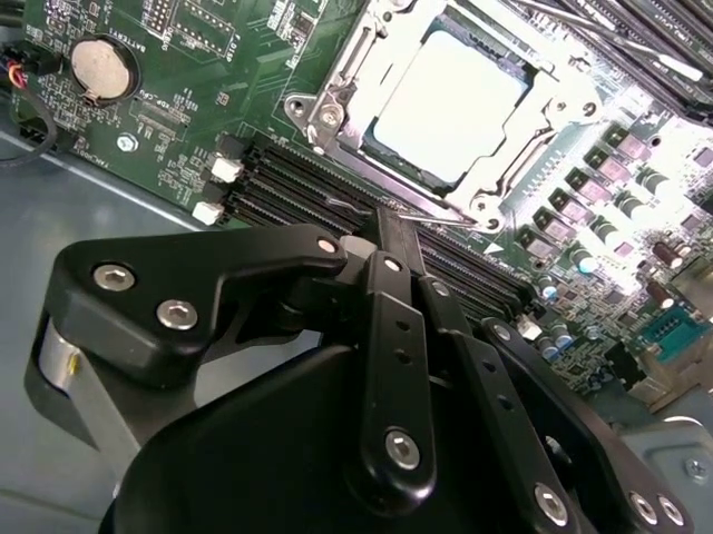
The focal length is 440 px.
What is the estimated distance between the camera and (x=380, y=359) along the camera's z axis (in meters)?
0.081

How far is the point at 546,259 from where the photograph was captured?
20.0 centimetres

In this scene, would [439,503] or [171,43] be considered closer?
[439,503]

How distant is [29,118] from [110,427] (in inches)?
6.19

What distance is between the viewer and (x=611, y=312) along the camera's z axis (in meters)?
0.215

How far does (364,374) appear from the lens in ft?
0.254

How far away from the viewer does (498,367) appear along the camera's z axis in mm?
98

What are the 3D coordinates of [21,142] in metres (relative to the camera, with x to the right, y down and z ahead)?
(-0.129, -0.047, 0.169)

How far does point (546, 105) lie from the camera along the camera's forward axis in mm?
160

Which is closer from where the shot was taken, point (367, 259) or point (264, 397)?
point (264, 397)

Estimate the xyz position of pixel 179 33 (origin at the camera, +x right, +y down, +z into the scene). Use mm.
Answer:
(-62, -81, 155)

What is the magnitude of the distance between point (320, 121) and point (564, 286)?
13.4cm

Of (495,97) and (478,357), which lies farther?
(495,97)

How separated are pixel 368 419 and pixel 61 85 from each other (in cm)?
17.5

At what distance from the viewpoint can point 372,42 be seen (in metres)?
0.150

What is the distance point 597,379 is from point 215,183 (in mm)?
216

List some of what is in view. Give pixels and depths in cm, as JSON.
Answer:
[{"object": "coin battery", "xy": [104, 69], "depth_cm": 15.5}, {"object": "cpu", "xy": [446, 106], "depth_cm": 15.8}]

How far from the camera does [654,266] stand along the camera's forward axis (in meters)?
0.201
